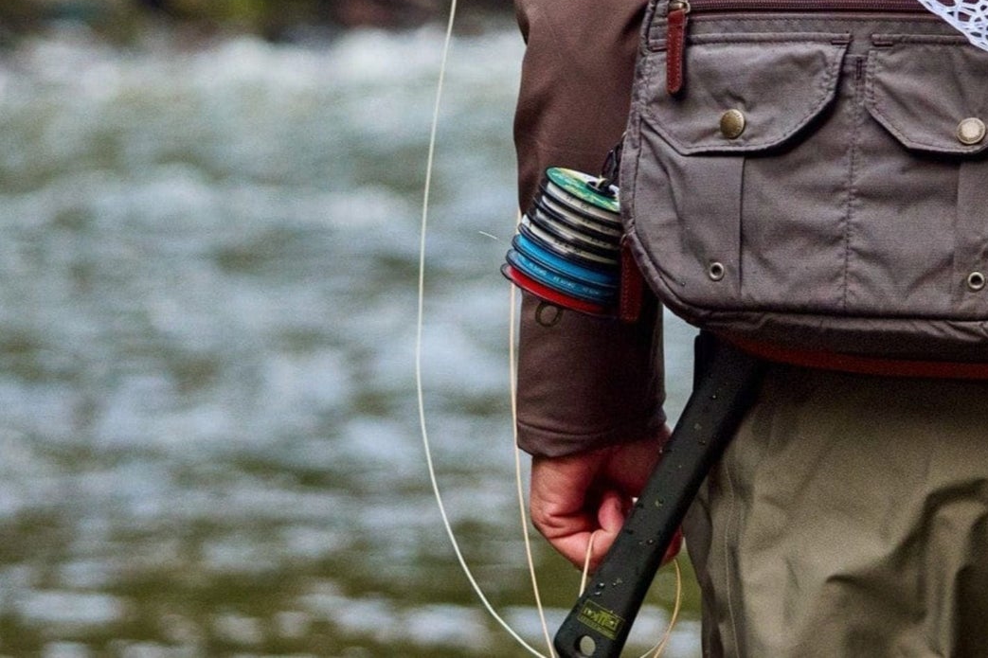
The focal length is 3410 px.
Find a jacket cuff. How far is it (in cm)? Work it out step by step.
Location: (587, 382)
Edge pixels: (517, 407), (661, 353)
Apparent span = √((661 − 517)² + (407 − 353)²) = 154 px
Physical span ≈ 8.8 cm
Distance from the camera = focal length × physical span / apparent span = 3410 × 8.8 / 154 = 194.9 cm
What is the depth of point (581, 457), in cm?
196.5
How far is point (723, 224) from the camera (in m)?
1.815
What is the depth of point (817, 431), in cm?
183.9
